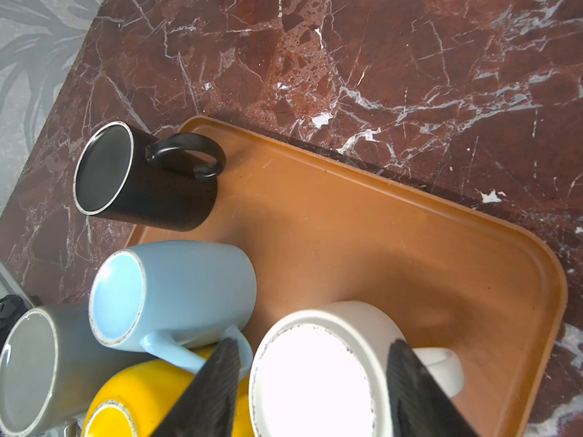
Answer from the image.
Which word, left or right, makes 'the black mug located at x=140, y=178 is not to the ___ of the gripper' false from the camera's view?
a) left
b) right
a
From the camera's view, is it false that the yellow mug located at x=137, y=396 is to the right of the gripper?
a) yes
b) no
a
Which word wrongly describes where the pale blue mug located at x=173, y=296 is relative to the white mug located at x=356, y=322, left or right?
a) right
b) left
a
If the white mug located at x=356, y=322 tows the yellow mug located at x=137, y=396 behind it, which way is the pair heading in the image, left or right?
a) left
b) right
b
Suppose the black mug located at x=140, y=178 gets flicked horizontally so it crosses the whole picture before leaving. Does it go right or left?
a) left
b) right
b
